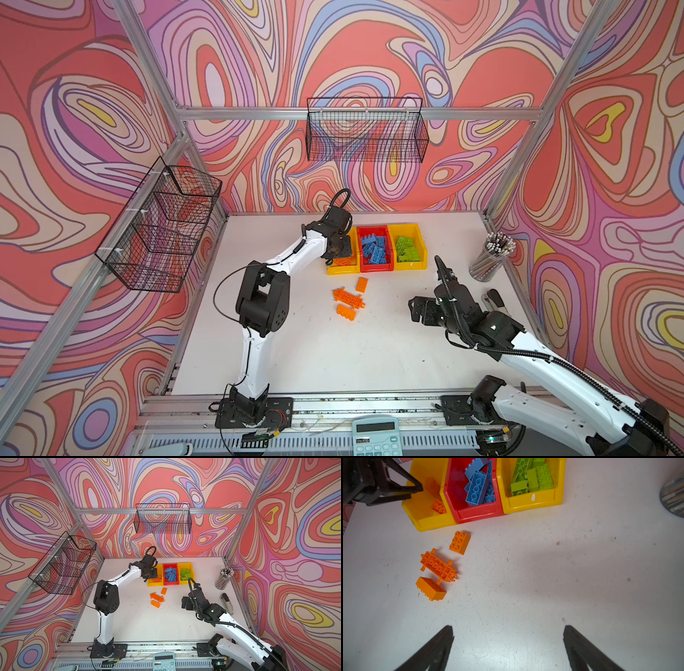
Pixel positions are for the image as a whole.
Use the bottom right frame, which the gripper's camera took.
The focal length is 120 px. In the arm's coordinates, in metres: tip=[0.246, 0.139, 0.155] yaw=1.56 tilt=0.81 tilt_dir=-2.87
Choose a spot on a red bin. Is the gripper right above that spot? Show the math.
Red bin: at (477, 513)
Going straight down, the gripper lands at: (526, 615)
Gap right in the image ≈ -0.095 m
Gap up in the image ≈ 0.204 m
Image right, in the arm's axes = (cos(yaw), sin(yaw)) = (cos(1.56), sin(1.56)) = (0.011, 1.000)
Image up, in the arm's axes = (-sin(yaw), cos(yaw)) = (-1.000, 0.011)
Move = gap right × image right + gap up × image up = -0.095 × (0.011, 1.000) + 0.204 × (-1.000, 0.011) = (-0.205, -0.093) m
New position = tip + move = (0.246, 0.139) + (-0.205, -0.093) = (0.041, 0.046) m
Length of the move = √((-0.205)² + (-0.093)²) = 0.225 m
Lined up (within 0.02 m)? 0.225 ≥ 0.02, so no
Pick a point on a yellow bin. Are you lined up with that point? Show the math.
Yellow bin: at (533, 504)
Going straight down, the gripper lands at: (526, 615)
Gap right in the image ≈ 0.028 m
Gap up in the image ≈ 0.201 m
Image right, in the arm's axes = (cos(yaw), sin(yaw)) = (cos(1.56), sin(1.56)) = (0.011, 1.000)
Image up, in the arm's axes = (-sin(yaw), cos(yaw)) = (-1.000, 0.011)
Move = gap right × image right + gap up × image up = 0.028 × (0.011, 1.000) + 0.201 × (-1.000, 0.011) = (-0.201, 0.030) m
New position = tip + move = (0.246, 0.139) + (-0.201, 0.030) = (0.045, 0.169) m
Length of the move = √((-0.201)² + 0.030²) = 0.203 m
Lined up (within 0.02 m)? 0.203 ≥ 0.02, so no
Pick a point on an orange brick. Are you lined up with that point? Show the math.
Orange brick: at (459, 542)
Going straight down, the gripper lands at: (526, 615)
Gap right in the image ≈ -0.150 m
Gap up in the image ≈ 0.150 m
Image right, in the arm's axes = (cos(yaw), sin(yaw)) = (cos(1.56), sin(1.56)) = (0.011, 1.000)
Image up, in the arm's axes = (-sin(yaw), cos(yaw)) = (-1.000, 0.011)
Move = gap right × image right + gap up × image up = -0.150 × (0.011, 1.000) + 0.150 × (-1.000, 0.011) = (-0.152, -0.148) m
New position = tip + move = (0.246, 0.139) + (-0.152, -0.148) = (0.094, -0.009) m
Length of the move = √((-0.152)² + (-0.148)²) = 0.212 m
Lined up (within 0.02 m)? 0.212 ≥ 0.02, so no
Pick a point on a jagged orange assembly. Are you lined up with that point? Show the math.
Jagged orange assembly: at (438, 566)
Going straight down, the gripper lands at: (526, 615)
Gap right in the image ≈ -0.201 m
Gap up in the image ≈ 0.101 m
Image right, in the arm's axes = (cos(yaw), sin(yaw)) = (cos(1.56), sin(1.56)) = (0.011, 1.000)
Image up, in the arm's axes = (-sin(yaw), cos(yaw)) = (-1.000, 0.011)
Move = gap right × image right + gap up × image up = -0.201 × (0.011, 1.000) + 0.101 × (-1.000, 0.011) = (-0.103, -0.200) m
New position = tip + move = (0.246, 0.139) + (-0.103, -0.200) = (0.143, -0.061) m
Length of the move = √((-0.103)² + (-0.200)²) = 0.225 m
Lined up (within 0.02 m)? 0.225 ≥ 0.02, so no
